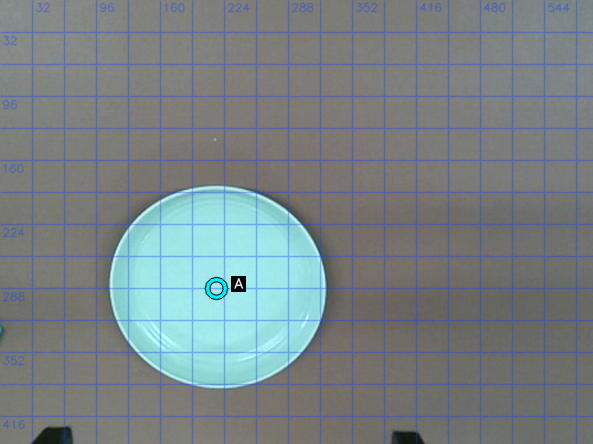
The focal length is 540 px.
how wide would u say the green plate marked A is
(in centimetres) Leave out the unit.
19.9

